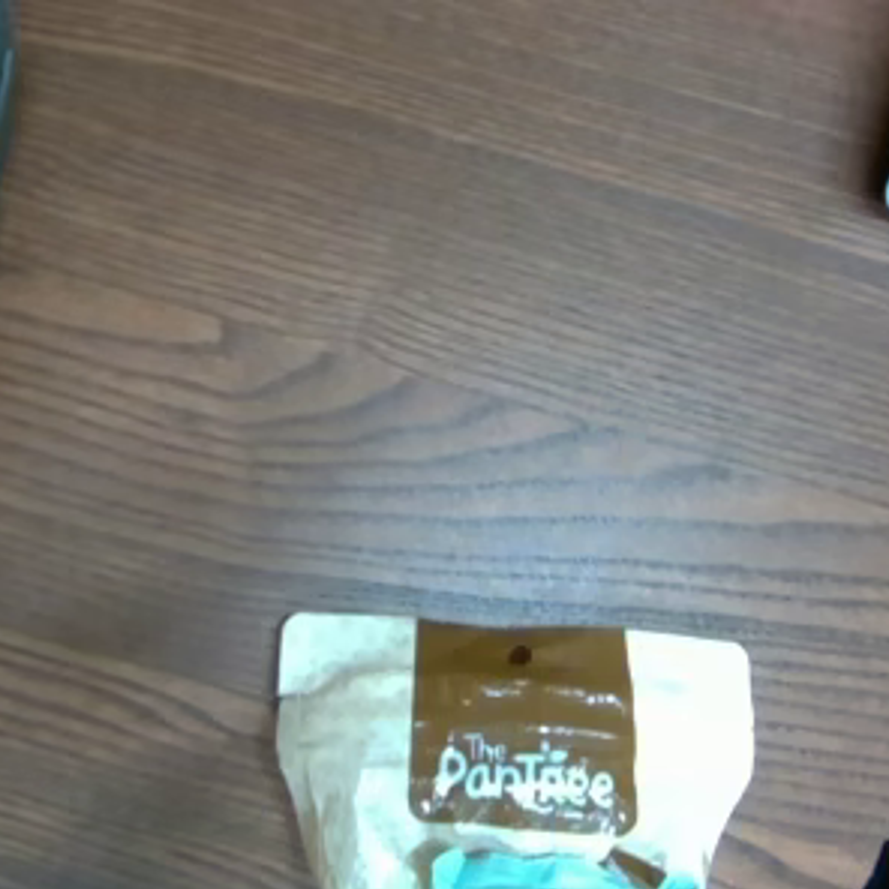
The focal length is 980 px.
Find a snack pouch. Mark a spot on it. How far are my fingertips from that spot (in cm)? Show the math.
Where the fingertips would meet: at (350, 888), depth ≈ 9.5 cm
Snack pouch: at (515, 764), depth ≈ 29.6 cm
Ahead = object depth - fingertip depth = 29.6 - 9.5 = 20.1 cm
Right of the fingertips ≈ 4.8 cm
Down from the fingertips ≈ 3.3 cm
Total distance = √(ahead² + right² + down²) = √(20.1² + 4.8² + 3.3²) = 20.9 cm
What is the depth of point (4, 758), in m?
0.323
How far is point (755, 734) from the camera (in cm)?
33.8
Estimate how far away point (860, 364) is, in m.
0.355
